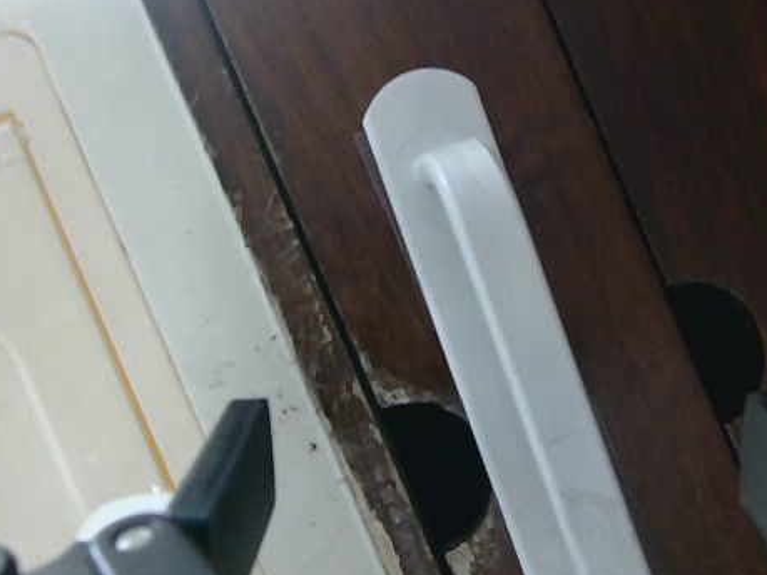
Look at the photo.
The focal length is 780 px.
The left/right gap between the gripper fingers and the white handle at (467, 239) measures 0.8 cm left.
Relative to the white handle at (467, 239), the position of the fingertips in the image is lower.
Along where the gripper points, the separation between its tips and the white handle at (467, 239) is 1.1 cm.
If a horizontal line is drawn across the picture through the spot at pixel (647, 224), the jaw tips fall below it.
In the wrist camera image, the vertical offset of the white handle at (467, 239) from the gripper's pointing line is 3.0 cm up.
